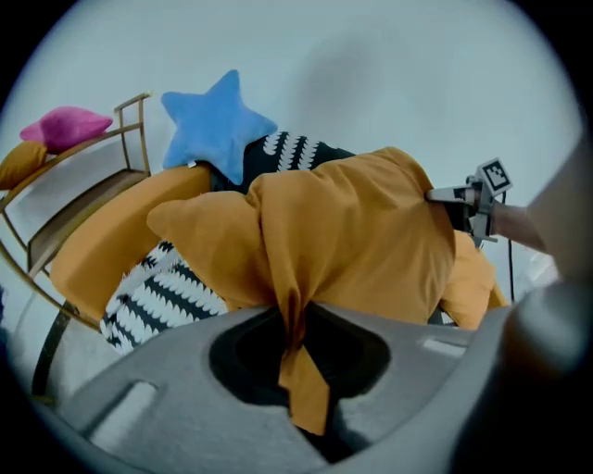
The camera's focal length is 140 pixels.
Straight-line distance, point [236, 190] to the blue star-shaped plush cushion @ [217, 125]: 22.5 cm.
Point [192, 194] sits 35.5 cm from the camera.
From the viewpoint of this photo, point [318, 145] is 42.7 cm away.
Depth comparison of the blue star-shaped plush cushion @ [217, 125] and point [236, 190]: the farther is point [236, 190].
Point [243, 168] has a depth from the camera of 42.3 cm.
